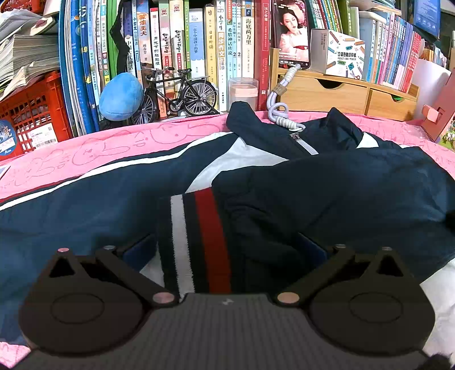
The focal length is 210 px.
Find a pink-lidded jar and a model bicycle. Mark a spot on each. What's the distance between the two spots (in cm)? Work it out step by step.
Pink-lidded jar: at (243, 91), depth: about 33.6 cm
Model bicycle: at (178, 91), depth: about 34.2 cm
Offset across the image: about 11.4 cm
Depth offset = 34.2 - 33.6 = 0.6 cm
Distance = sqrt(offset across the image^2 + depth offset^2) = sqrt(11.4^2 + 0.6^2) = 11.4 cm
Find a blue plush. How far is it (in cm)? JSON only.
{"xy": [121, 97], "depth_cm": 26.3}
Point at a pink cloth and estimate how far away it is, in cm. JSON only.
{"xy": [114, 148], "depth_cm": 27.6}
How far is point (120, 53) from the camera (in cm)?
25.2
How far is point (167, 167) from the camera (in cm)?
21.2
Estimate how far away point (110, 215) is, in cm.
16.5
